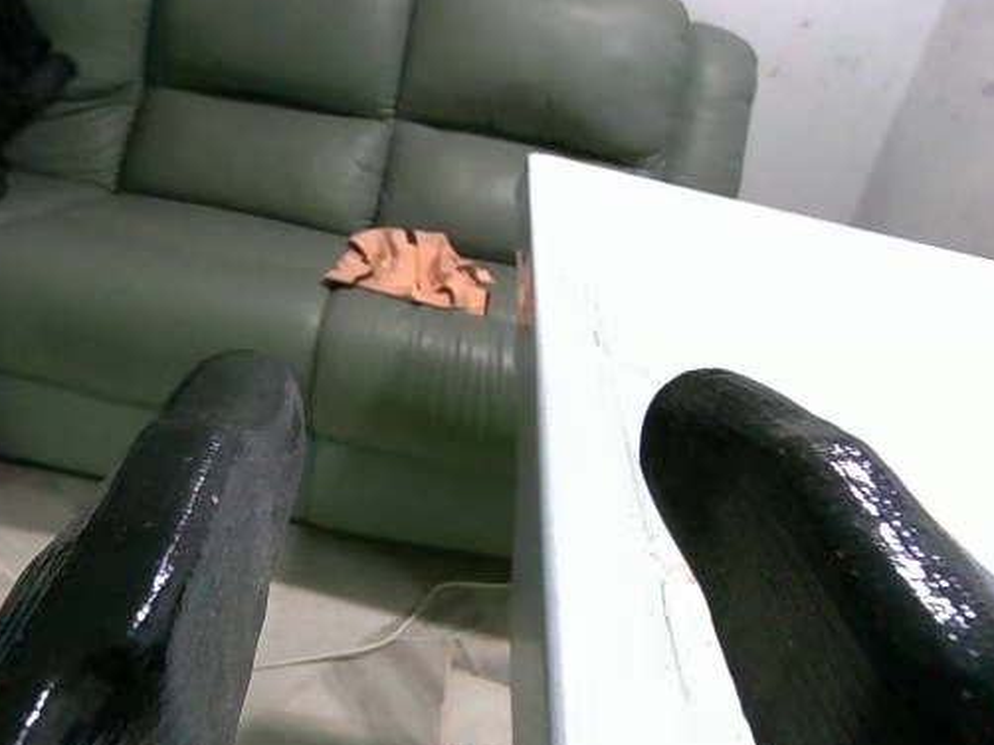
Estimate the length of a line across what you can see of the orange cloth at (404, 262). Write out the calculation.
Actual size ≈ 24.1 cm
Opposite edges: (345, 249), (492, 282)
Size in the image = √((492 − 345)² + (282 − 249)²) = 151 px
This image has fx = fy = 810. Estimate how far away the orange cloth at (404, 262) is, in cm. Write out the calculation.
Distance from the camera = focal length × actual size / size in the image = 810 × 24.1 / 151 = 129.3 cm
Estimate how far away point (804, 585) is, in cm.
6.9
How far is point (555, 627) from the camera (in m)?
0.228
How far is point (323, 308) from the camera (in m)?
1.093
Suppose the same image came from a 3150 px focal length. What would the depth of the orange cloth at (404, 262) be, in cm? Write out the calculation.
Distance from the camera = focal length × actual size / size in the image = 3150 × 24.1 / 151 = 502.7 cm
